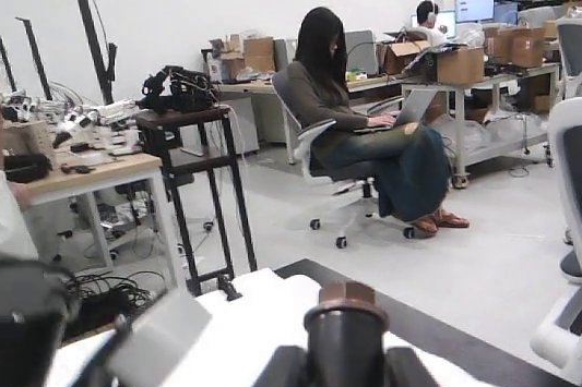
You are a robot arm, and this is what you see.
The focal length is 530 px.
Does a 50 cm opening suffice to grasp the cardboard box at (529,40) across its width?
Yes.

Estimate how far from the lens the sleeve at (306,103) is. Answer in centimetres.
291.6 cm.

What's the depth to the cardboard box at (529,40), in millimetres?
3571 mm.

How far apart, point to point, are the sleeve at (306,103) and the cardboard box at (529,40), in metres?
1.672 m.

